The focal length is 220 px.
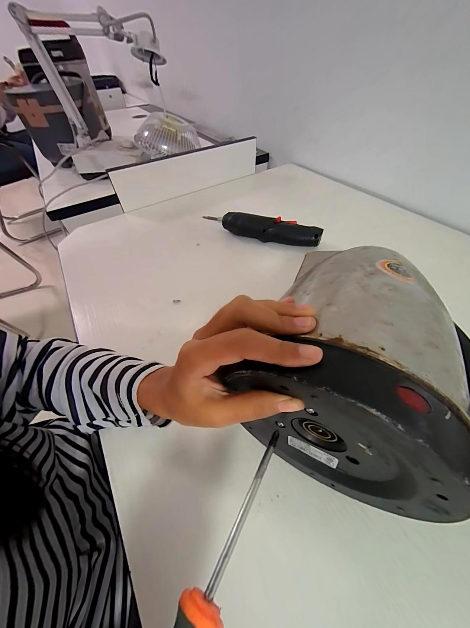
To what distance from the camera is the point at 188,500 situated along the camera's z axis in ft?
0.665

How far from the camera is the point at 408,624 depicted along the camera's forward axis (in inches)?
6.03

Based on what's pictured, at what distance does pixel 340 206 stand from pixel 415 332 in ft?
1.885

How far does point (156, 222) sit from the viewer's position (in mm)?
523

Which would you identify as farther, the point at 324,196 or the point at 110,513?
the point at 324,196

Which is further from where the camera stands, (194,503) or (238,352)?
(194,503)

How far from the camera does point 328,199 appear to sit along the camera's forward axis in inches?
23.44

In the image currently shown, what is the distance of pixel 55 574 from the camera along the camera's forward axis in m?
0.204

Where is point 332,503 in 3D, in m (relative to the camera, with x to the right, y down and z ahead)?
(0.084, 0.164, 0.193)

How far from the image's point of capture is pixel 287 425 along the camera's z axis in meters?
0.177

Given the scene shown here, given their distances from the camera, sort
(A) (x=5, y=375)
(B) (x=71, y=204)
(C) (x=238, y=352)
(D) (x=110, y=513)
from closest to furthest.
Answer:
(C) (x=238, y=352)
(A) (x=5, y=375)
(D) (x=110, y=513)
(B) (x=71, y=204)

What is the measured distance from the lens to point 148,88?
1.439m

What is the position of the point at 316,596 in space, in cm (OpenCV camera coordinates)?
(6.0, 20.8, 16.5)

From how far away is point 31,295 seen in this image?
5.042 ft

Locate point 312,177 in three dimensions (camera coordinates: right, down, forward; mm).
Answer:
(217, -381, 625)

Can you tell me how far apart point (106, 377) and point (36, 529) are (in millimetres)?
168

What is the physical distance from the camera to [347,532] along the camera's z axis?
7.20 inches

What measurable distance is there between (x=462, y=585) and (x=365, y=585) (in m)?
0.075

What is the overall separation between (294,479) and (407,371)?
159mm

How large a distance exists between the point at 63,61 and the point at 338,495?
1.316 meters

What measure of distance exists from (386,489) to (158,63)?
887mm

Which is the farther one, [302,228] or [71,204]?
[71,204]

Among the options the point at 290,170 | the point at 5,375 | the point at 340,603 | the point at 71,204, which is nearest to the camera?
the point at 340,603
